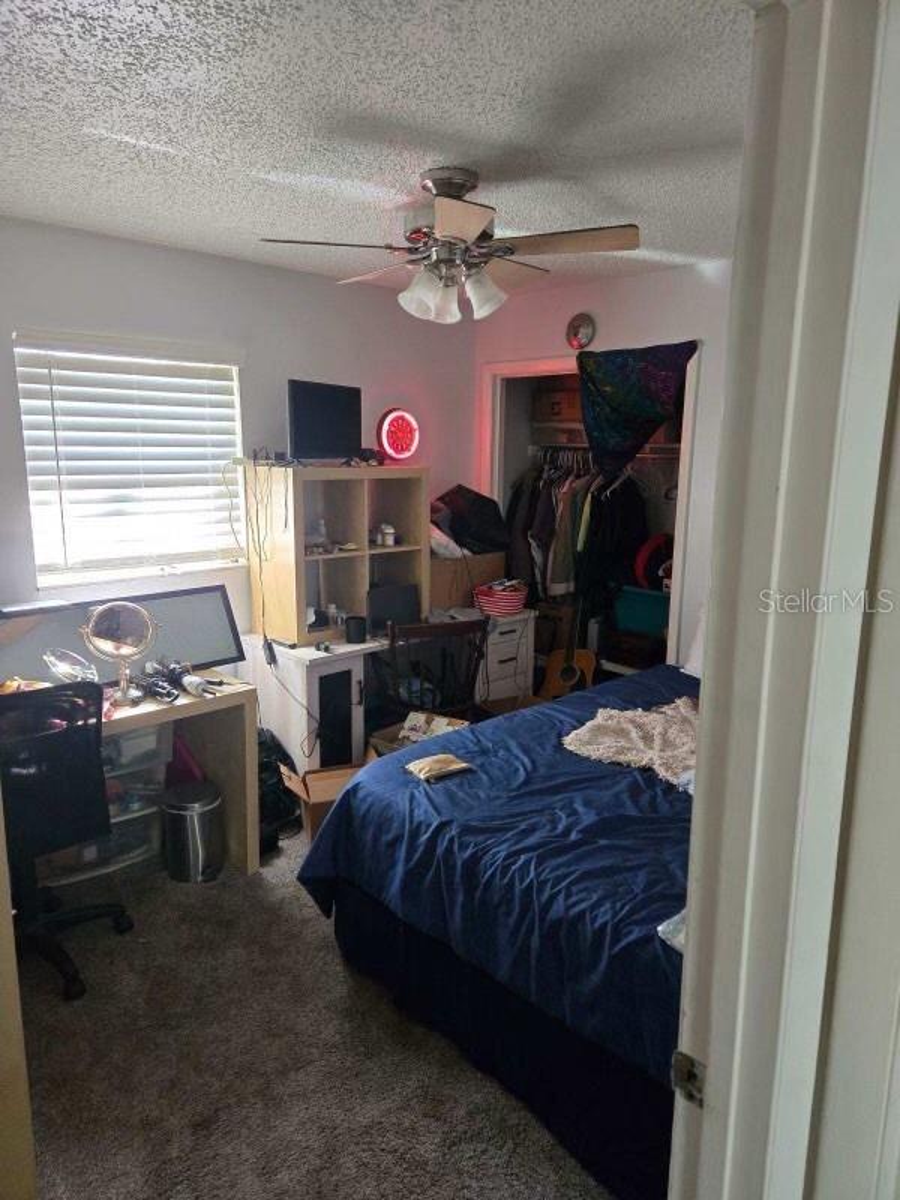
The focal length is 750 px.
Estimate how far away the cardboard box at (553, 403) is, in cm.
486.3
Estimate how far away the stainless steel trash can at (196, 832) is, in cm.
285.4
